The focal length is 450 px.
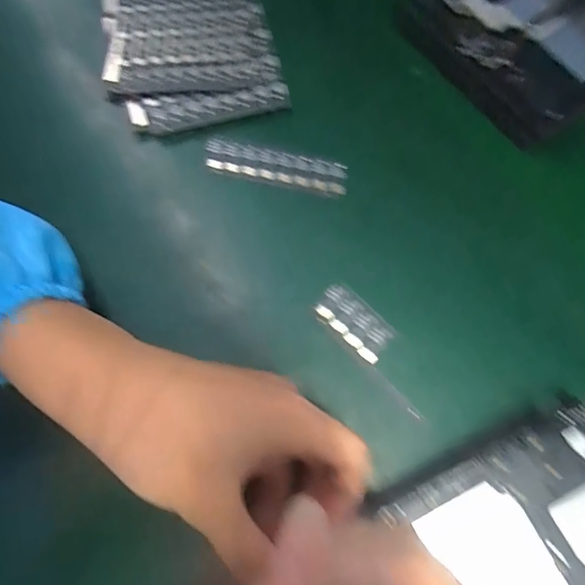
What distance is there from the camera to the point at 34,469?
0.279 metres

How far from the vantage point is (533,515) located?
228 mm

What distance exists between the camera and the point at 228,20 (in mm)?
338

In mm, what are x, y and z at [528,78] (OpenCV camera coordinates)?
(160, -145, 308)

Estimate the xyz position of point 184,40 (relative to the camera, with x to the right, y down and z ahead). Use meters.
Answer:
(-0.079, -0.184, 0.332)

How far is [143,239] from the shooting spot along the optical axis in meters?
0.422

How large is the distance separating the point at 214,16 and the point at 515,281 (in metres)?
0.345

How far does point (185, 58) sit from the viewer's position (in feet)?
1.073

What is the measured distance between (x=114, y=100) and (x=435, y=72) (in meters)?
0.240

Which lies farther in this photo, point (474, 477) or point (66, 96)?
point (66, 96)

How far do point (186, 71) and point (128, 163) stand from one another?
0.263 feet

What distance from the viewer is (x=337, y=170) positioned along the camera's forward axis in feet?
1.022

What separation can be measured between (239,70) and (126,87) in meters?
0.082

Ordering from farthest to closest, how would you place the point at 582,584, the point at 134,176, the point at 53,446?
1. the point at 134,176
2. the point at 53,446
3. the point at 582,584

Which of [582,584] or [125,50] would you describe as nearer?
[582,584]

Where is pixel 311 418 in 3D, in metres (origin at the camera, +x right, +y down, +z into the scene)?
(0.009, 0.058, 0.207)

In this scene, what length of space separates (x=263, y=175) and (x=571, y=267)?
30.7cm

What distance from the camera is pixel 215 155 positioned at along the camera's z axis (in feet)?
1.043

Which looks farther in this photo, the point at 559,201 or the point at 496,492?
the point at 559,201

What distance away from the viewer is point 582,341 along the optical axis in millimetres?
444

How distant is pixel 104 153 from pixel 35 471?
0.224 meters

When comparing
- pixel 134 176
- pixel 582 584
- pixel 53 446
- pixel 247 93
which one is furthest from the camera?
pixel 134 176

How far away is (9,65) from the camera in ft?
1.143
